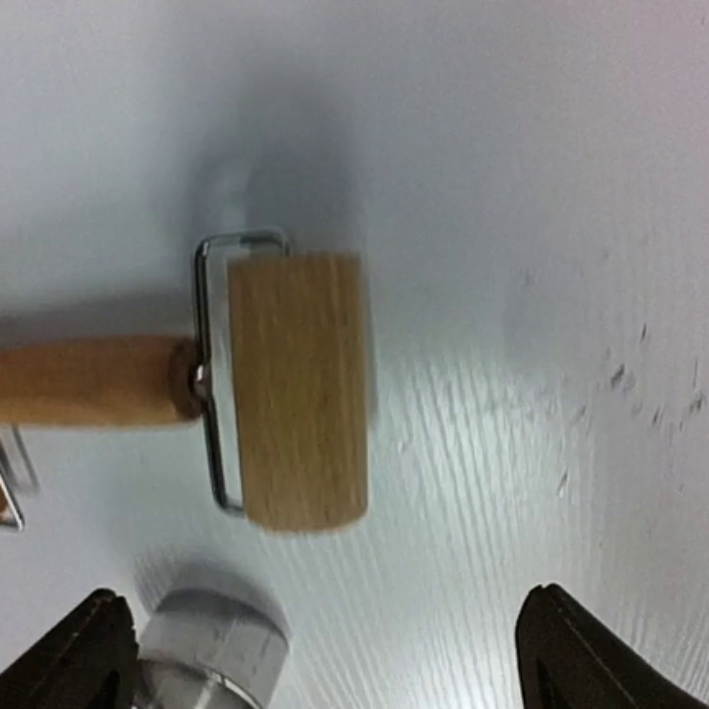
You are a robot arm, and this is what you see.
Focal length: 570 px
Q: what in-plane offset gets the end effector aligned with the roller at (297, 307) in the wrist cam view
I need it in mm.
A: Left 9 millimetres and up 41 millimetres
Q: How much more forward travel do the fingers need to be level with the roller? I need it in mm.
A: ~45 millimetres
